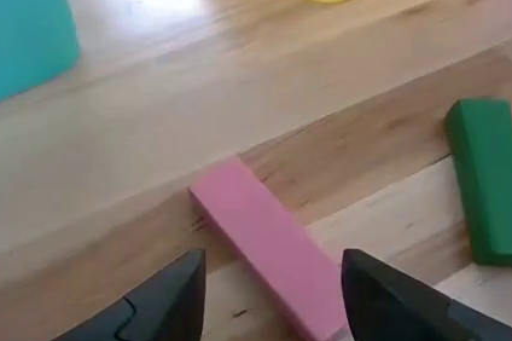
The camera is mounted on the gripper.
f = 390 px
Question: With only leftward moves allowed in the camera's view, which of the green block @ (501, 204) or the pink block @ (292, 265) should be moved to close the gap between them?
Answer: The green block.

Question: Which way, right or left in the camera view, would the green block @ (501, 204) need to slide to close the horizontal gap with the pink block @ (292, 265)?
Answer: Left.

